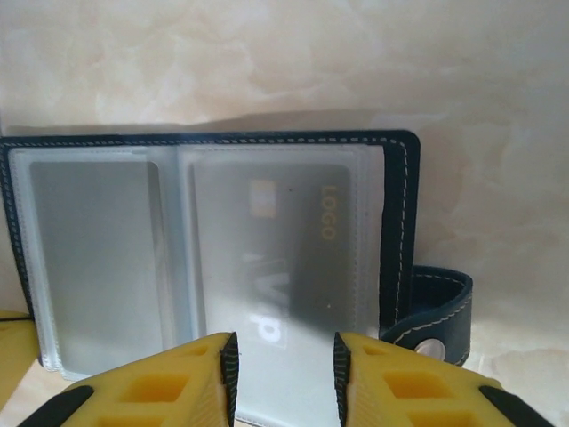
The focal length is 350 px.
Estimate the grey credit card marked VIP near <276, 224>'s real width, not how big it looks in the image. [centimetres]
Best guess: 4.8 cm.
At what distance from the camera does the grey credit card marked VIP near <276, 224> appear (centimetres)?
10.6 cm from the camera.
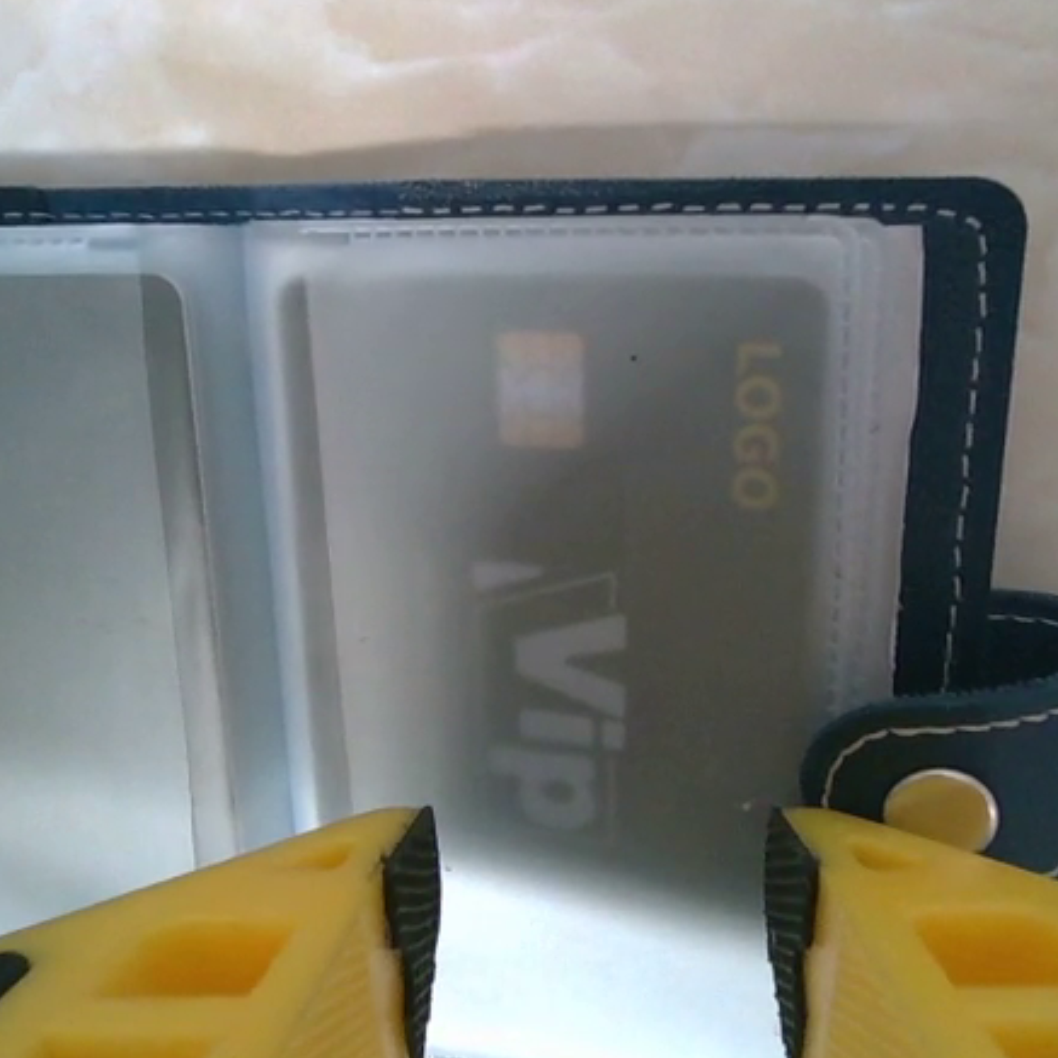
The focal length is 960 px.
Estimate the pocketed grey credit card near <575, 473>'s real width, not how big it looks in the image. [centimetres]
Best guess: 5.2 cm.
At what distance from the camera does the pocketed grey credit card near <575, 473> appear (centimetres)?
9.8 cm from the camera.
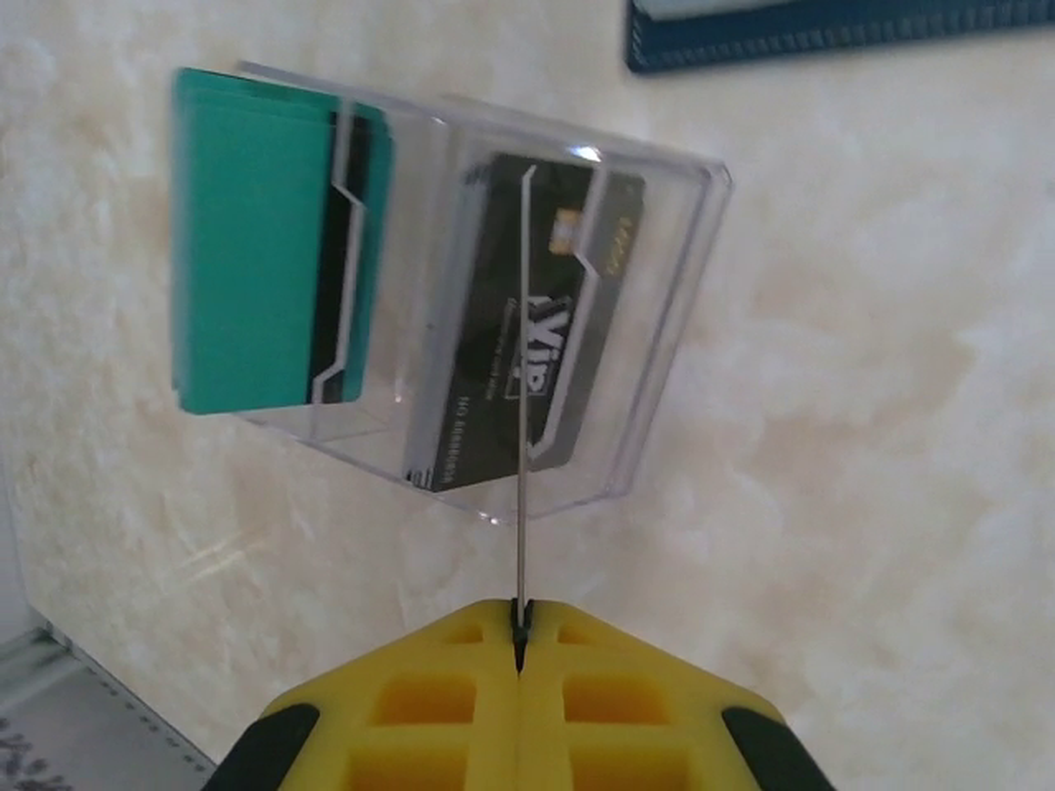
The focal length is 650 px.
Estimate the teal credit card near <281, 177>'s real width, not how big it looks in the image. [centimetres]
Best guess: 5.7 cm.
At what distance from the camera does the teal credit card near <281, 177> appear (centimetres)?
17.3 cm from the camera.
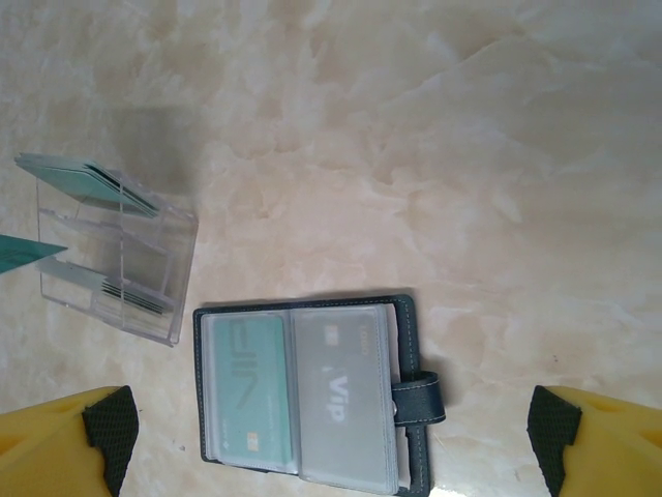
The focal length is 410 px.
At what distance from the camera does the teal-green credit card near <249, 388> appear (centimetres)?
25.2 cm from the camera.
